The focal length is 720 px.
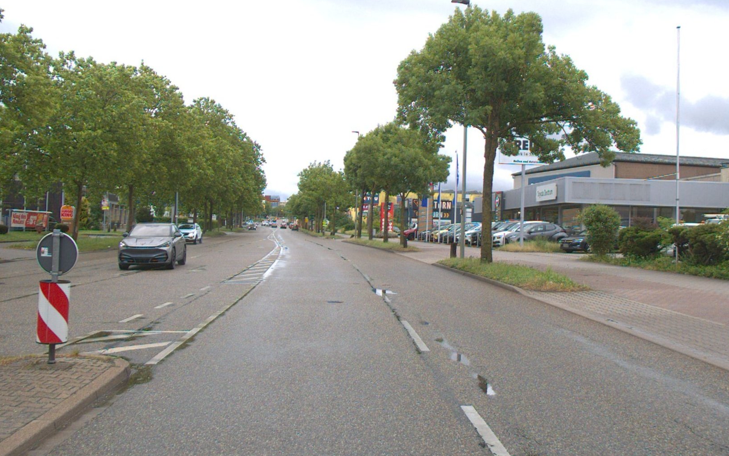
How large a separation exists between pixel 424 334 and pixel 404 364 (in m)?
2.45

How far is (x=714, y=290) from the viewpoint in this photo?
17.0 meters

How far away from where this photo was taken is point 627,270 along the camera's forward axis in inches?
970

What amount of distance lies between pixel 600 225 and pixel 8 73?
24.1 metres

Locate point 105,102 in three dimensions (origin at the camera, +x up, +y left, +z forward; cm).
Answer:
(720, 1564, 4355)

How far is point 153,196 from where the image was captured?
72.9m

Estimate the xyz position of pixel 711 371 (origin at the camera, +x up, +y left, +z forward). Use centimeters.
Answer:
(-155, -393, 825)

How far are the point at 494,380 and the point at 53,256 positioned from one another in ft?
108

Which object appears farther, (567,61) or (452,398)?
(567,61)

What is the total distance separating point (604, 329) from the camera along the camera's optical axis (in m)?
11.6

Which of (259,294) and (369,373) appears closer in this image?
(369,373)

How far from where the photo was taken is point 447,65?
73.1ft

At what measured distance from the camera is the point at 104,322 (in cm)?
1194

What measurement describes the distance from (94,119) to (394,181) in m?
16.9

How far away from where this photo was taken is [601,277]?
21.7 m

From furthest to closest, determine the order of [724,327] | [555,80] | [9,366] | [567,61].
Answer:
[567,61] > [555,80] > [724,327] > [9,366]

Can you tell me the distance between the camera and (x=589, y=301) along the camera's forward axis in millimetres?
15199

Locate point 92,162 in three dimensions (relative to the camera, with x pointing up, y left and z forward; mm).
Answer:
(3355, 14576, 38678)

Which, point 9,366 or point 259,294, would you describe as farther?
point 259,294

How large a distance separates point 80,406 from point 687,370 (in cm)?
648

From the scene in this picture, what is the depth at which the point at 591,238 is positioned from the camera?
31249 millimetres

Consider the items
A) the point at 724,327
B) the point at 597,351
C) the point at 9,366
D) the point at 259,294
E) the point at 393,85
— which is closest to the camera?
the point at 9,366

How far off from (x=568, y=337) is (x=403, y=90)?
13.1 meters
